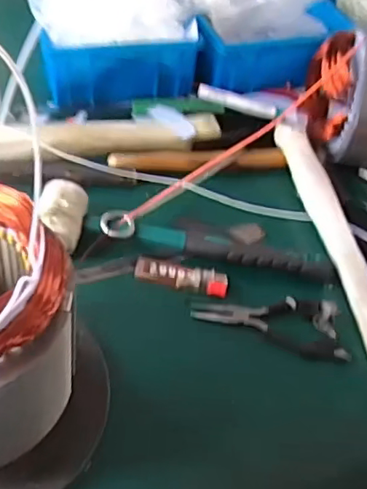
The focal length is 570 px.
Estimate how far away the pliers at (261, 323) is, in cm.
50.5
